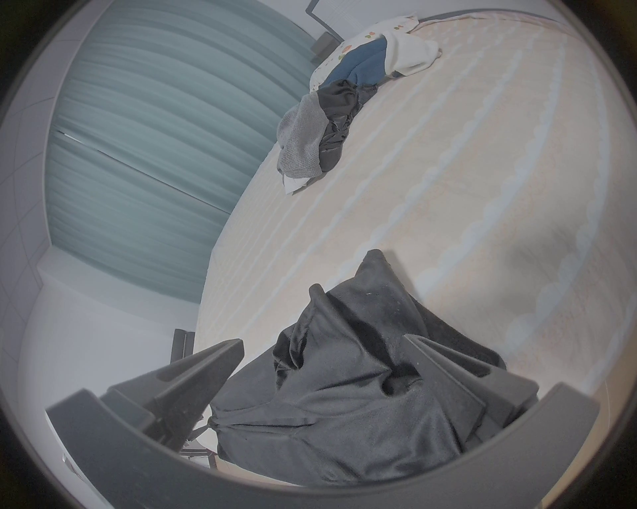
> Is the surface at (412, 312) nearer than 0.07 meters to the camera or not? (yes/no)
No.
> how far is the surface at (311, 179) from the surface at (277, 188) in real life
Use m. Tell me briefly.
From the surface at (277, 188) to the surface at (311, 179) it is 0.224 meters.
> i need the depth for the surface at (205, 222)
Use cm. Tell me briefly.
The surface at (205, 222) lies at roughly 151.3 centimeters from the camera.
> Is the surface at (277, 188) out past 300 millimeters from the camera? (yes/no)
Yes.
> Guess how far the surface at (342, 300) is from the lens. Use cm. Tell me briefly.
The surface at (342, 300) sits 18.4 centimeters from the camera.
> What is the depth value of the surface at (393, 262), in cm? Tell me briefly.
Seen from the camera, the surface at (393, 262) lies at a depth of 16.4 centimeters.
